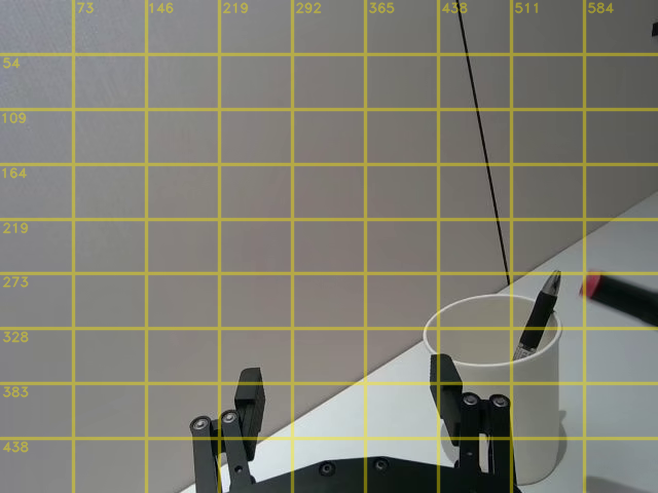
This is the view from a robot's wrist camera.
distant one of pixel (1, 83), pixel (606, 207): pixel (606, 207)
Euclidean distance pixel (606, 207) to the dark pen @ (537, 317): 0.477 m
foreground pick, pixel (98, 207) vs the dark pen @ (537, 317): the dark pen @ (537, 317)
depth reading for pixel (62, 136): 0.286 m
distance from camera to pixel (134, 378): 0.332 m
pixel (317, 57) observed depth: 0.366 m
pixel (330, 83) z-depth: 0.375 m
